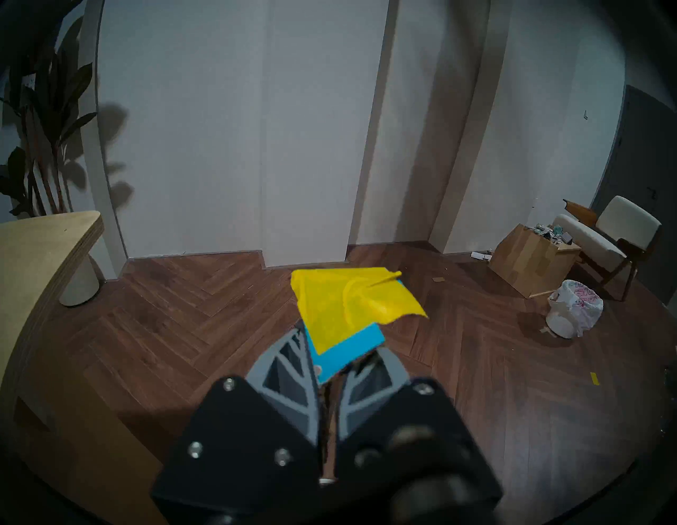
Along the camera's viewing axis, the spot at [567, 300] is 116.7 centimeters out.
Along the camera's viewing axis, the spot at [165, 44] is 90.1 centimeters out.
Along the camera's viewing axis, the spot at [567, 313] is 117.5 centimeters out.
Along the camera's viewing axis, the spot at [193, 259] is 144.0 centimeters out.
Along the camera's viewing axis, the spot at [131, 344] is 91.1 centimeters out.
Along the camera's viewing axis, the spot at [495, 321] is 129.8 centimeters out.
